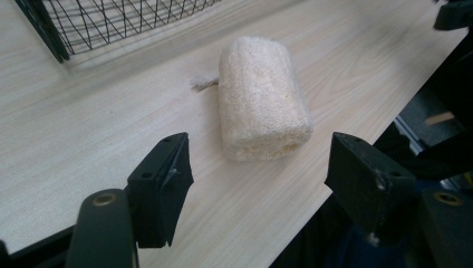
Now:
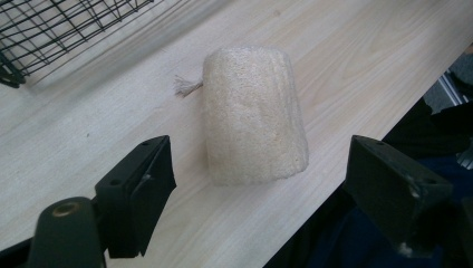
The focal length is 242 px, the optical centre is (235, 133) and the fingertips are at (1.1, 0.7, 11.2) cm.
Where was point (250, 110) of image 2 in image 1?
[263, 79]
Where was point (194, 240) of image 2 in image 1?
[202, 224]
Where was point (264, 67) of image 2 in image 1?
[273, 50]
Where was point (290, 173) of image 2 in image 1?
[300, 124]
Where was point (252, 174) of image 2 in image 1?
[267, 125]
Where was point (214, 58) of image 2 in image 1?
[232, 44]
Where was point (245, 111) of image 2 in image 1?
[259, 79]
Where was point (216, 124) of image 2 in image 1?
[234, 91]
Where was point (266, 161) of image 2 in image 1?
[279, 114]
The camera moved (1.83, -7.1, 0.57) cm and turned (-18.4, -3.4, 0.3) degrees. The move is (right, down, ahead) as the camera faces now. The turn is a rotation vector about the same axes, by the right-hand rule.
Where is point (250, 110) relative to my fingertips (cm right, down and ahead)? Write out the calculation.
Same point in image 1: (263, 79)
Lens distortion: small
Without the rotation = (263, 79) rotated by (18.4, 3.4, -0.3) degrees = (282, -14)
Shift in y = -14 - 110 = -124 px
Pixels from centre = -14 - 133 = -147 px
Depth = (focal length · move down - pixels from centre · move ahead) / shift = (242 · (-7.1) - (-147) · 0.57) / (-124) = (-1718.2 - (-83.79)) / (-124) = -1634.41 / (-124) = 13.2 cm
Right of the camera = (x - centre x) · depth / focal length = (250 - 235) · 13.2 / 242 = 0.8 cm
Down from the camera = (y - centre y) · depth / focal length = (110 - 133) · 13.2 / 242 = -1.3 cm
From the fingertips = (right, down, depth) - fingertips = (0.8, -1.3, 13.2) - (1.1, 0.7, 11.2) = (-0.3, -2.0, 2.0) cm
Is that point where the fingertips would close? no
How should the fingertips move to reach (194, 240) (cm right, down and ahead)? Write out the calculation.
Same point in image 1: (202, 224)
Lens distortion: small
Without the rotation = (202, 224) rotated by (18.4, 3.4, -0.3) degrees = (219, 142)
Shift in y = 142 - 240 = -98 px
Pixels from centre = 142 - 133 = 9 px
Depth = (focal length · move down - pixels from centre · move ahead) / shift = (242 · (-7.1) - 9 · 0.57) / (-98) = (-1718.2 - 5.13) / (-98) = -1723.33 / (-98) = 17.6 cm
Right of the camera = (x - centre x) · depth / focal length = (194 - 235) · 17.6 / 242 = -3.0 cm
Down from the camera = (y - centre y) · depth / focal length = (240 - 133) · 17.6 / 242 = 7.8 cm
From the fingertips = (right, down, depth) - fingertips = (-3.0, 7.8, 17.6) - (1.1, 0.7, 11.2) = (-4.1, 7.1, 6.4) cm
Is that point where the fingertips would close? no
